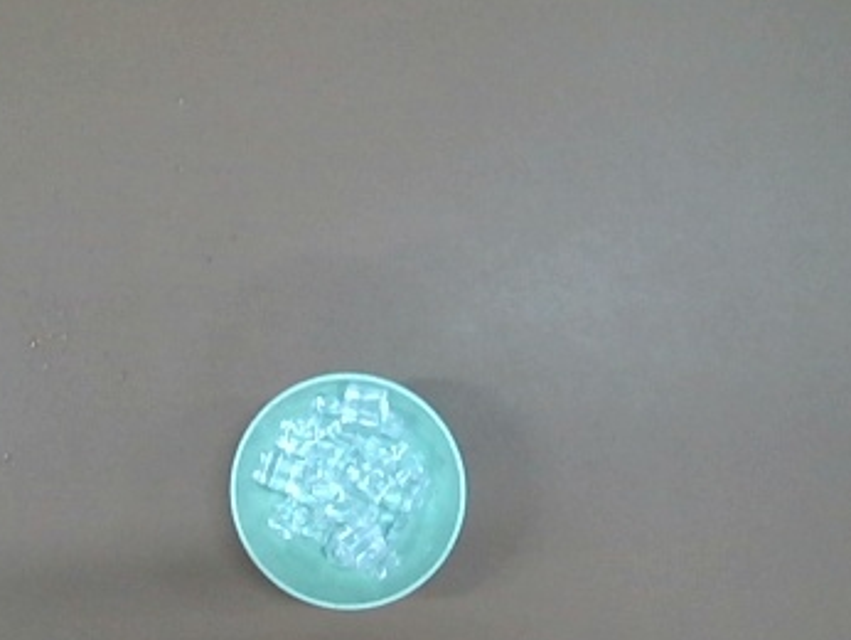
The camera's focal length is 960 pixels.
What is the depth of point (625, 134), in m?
0.57
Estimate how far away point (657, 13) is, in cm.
56.0
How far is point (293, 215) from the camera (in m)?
0.59
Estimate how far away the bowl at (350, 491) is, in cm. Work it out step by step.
Real span ≈ 13.6 cm
Edge pixels: (229, 492), (466, 492)
Span in pixels = 466 - 229 = 237 px
Depth = focal length · real span / span in pixels = 960 · 13.6 / 237 = 55.1 cm
